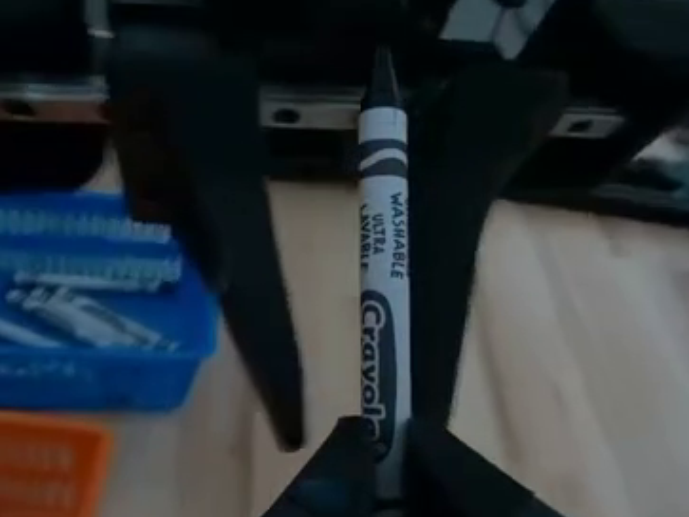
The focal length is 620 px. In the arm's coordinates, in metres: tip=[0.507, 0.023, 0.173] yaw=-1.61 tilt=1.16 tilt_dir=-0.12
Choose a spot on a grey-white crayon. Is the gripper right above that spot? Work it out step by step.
Grey-white crayon: pixel (376, 278)
Spot straight below the gripper: (382, 441)
Offset right in the picture ≈ -0.007 m
Offset up in the picture ≈ 0.015 m
Picture right, in the arm's axes = (cos(yaw), sin(yaw)) = (cos(-1.61), sin(-1.61)) = (-0.039, -0.999)
Picture up, in the arm's axes = (-sin(yaw), cos(yaw)) = (0.999, -0.039)
Move = offset right · picture right + offset up · picture up = -0.007 · (-0.039, -0.999) + 0.015 · (0.999, -0.039) = (0.015, 0.006) m
New position = tip + move = (0.507, 0.023) + (0.015, 0.006) = (0.522, 0.029) m
Distance to move = √(0.015² + 0.006²) = 0.016 m
Lined up (within 0.02 m)? 0.016 < 0.02, so yes
